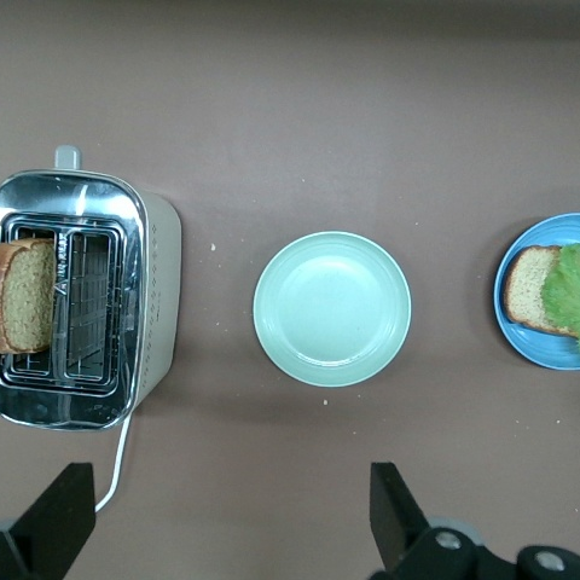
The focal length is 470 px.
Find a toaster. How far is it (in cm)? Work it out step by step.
Location: (116, 232)
Edge pixels: (80, 429), (83, 171)
Apparent size = sqrt((83 - 80)^2 + (429 - 171)^2) = 258 px
Physical size: about 24.4 cm
Distance from the camera = focal length * physical size / apparent size = 470 * 24.4 / 258 = 44.4 cm
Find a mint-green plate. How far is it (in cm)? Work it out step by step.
Location: (330, 295)
Edge pixels: (254, 309), (410, 309)
Apparent size = 410 - 254 = 156 px
Physical size: about 19.7 cm
Distance from the camera = focal length * physical size / apparent size = 470 * 19.7 / 156 = 59.4 cm
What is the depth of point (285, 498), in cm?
64.4
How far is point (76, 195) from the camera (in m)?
0.426
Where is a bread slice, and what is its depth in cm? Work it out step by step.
Location: (19, 277)
Edge pixels: (18, 241), (18, 353)
Apparent size = 353 - 241 = 112 px
Physical size: about 10.1 cm
Distance from the camera = focal length * physical size / apparent size = 470 * 10.1 / 112 = 42.4 cm
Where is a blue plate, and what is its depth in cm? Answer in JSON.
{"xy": [551, 351], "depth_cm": 60.0}
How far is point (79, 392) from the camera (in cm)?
44.5
